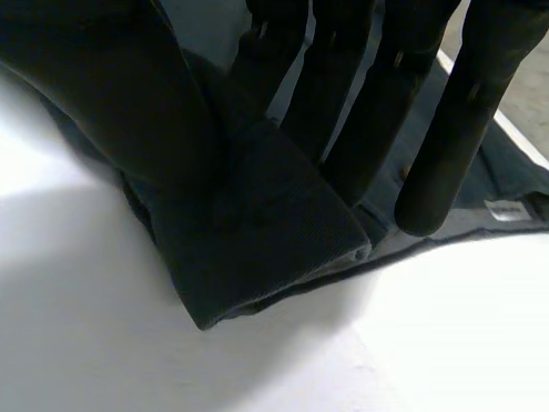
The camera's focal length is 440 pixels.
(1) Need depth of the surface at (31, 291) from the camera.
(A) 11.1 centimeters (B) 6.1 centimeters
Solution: A
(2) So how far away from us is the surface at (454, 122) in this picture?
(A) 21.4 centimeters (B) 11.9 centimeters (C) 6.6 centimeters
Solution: B
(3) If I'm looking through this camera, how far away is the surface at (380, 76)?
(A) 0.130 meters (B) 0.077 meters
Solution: A
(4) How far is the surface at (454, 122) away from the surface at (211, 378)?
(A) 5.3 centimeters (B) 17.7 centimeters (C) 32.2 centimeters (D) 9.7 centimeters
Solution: D
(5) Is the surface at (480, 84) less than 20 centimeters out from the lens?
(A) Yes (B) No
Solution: A
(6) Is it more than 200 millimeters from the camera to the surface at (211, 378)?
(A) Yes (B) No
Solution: B
